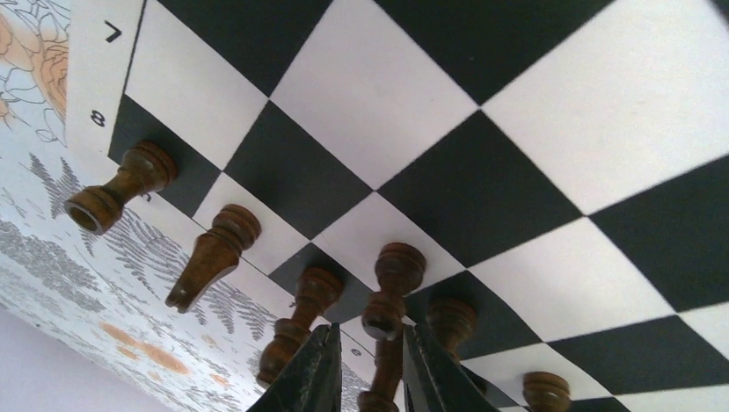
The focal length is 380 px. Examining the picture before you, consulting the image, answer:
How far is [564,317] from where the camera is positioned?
11.3 cm

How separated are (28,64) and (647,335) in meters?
0.208

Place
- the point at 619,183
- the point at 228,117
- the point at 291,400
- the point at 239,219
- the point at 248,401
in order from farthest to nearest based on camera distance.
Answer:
the point at 248,401, the point at 239,219, the point at 228,117, the point at 619,183, the point at 291,400

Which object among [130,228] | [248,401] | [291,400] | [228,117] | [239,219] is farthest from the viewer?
[248,401]

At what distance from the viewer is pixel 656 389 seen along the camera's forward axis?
12.0cm

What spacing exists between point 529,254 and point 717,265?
0.129 feet

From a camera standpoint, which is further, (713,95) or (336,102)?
(336,102)

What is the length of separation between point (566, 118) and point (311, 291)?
0.314 ft

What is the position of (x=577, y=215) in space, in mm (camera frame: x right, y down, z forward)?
(51, 2, 90)

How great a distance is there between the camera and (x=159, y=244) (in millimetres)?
176

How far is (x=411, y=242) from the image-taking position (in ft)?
0.379

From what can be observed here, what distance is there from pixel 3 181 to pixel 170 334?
0.419 feet

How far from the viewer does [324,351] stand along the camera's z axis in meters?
0.080

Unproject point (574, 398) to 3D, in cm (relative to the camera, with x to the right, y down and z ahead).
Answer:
(7.7, 7.1, 13.9)

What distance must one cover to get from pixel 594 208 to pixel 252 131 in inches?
3.55

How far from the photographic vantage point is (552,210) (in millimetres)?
92

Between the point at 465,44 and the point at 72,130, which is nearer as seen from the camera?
the point at 465,44

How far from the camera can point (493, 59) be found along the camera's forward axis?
74mm

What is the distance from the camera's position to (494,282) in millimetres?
114

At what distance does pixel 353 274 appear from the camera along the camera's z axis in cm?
13.6

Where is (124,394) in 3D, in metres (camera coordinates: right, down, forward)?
(-0.257, 0.202, 0.402)

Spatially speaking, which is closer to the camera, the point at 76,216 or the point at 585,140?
the point at 585,140

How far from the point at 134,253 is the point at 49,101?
0.084 metres
